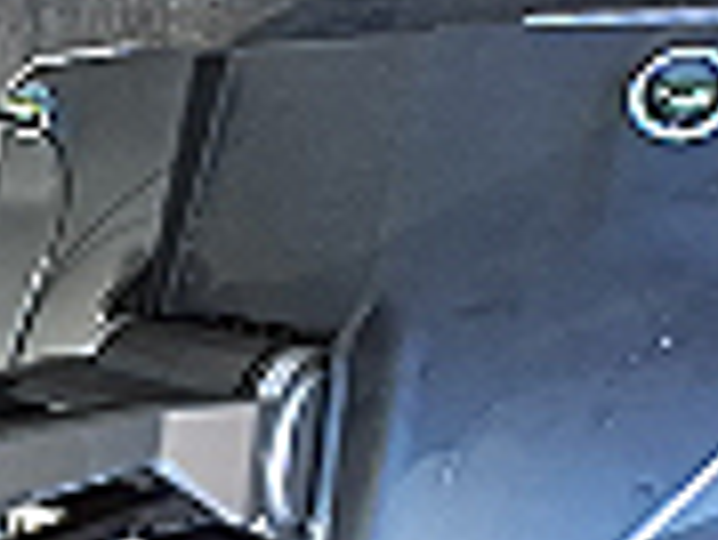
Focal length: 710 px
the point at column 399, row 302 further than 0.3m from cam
Yep
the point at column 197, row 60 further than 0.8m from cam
Nope
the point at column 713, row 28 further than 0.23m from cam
Yep
